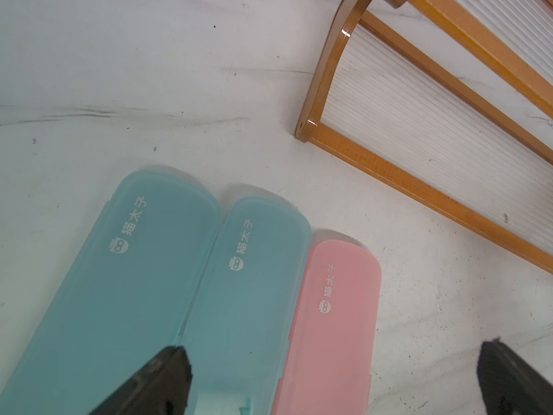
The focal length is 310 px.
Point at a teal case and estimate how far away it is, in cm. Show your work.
Pixel: (237, 330)
Edges: (188, 319), (288, 340)
Span in the image = √((288 - 188)² + (340 - 319)²) = 102 px
Real span ≈ 7.6 cm
Depth = focal length · real span / span in the image = 310 · 7.6 / 102 = 23.1 cm
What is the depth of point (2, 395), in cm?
16.8
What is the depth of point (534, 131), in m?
0.53
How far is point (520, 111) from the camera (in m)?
0.52
